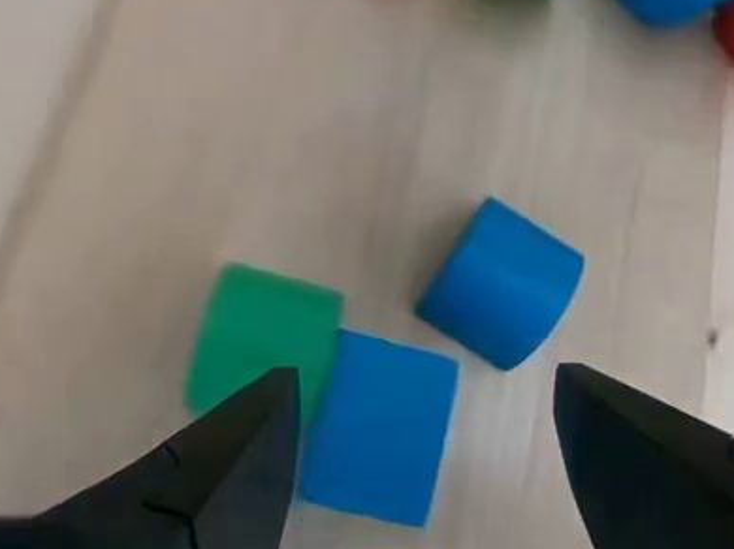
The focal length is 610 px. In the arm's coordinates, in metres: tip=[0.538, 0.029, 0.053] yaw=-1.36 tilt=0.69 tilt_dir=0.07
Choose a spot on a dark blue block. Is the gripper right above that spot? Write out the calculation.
Dark blue block: pixel (377, 435)
Spot straight below the gripper: (402, 410)
Error right in the image ≈ -0.005 m
Error up in the image ≈ -0.005 m
Image right, in the arm's axes = (cos(yaw), sin(yaw)) = (cos(-1.36), sin(-1.36)) = (0.209, -0.978)
Image up, in the arm's axes = (-sin(yaw), cos(yaw)) = (0.978, 0.209)
Move = error right × image right + error up × image up = -0.005 × (0.209, -0.978) + (-0.005) × (0.978, 0.209) = (-0.006, 0.004) m
New position = tip + move = (0.538, 0.029) + (-0.006, 0.004) = (0.532, 0.033) m
Distance to move = √((-0.006)² + 0.004²) = 0.007 m
Lined up (within 0.02 m)? 0.007 < 0.02, so yes
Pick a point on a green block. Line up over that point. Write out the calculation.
Green block: pixel (273, 314)
Spot straight below the gripper: (402, 410)
Error right in the image ≈ -0.028 m
Error up in the image ≈ 0.020 m
Image right, in the arm's axes = (cos(yaw), sin(yaw)) = (cos(-1.36), sin(-1.36)) = (0.209, -0.978)
Image up, in the arm's axes = (-sin(yaw), cos(yaw)) = (0.978, 0.209)
Move = error right × image right + error up × image up = -0.028 × (0.209, -0.978) + 0.020 × (0.978, 0.209) = (0.014, 0.032) m
New position = tip + move = (0.538, 0.029) + (0.014, 0.032) = (0.552, 0.061) m
Distance to move = √(0.014² + 0.032²) = 0.035 m
Lined up already (within 0.02 m)? 0.035 ≥ 0.02, so no
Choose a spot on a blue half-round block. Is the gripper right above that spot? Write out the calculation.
Blue half-round block: pixel (499, 294)
Spot straight below the gripper: (402, 410)
Error right in the image ≈ 0.025 m
Error up in the image ≈ 0.029 m
Image right, in the arm's axes = (cos(yaw), sin(yaw)) = (cos(-1.36), sin(-1.36)) = (0.209, -0.978)
Image up, in the arm's axes = (-sin(yaw), cos(yaw)) = (0.978, 0.209)
Move = error right × image right + error up × image up = 0.025 × (0.209, -0.978) + 0.029 × (0.978, 0.209) = (0.034, -0.018) m
New position = tip + move = (0.538, 0.029) + (0.034, -0.018) = (0.572, 0.011) m
Distance to move = √(0.034² + (-0.018)²) = 0.038 m
Lined up (within 0.02 m)? 0.038 ≥ 0.02, so no
